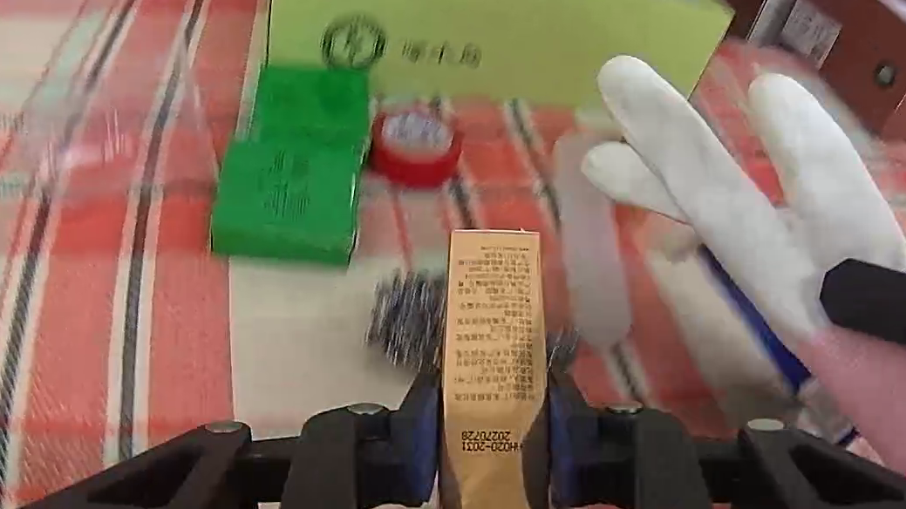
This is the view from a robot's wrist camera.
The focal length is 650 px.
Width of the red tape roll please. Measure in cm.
4.4
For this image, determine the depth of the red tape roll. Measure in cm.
31.1
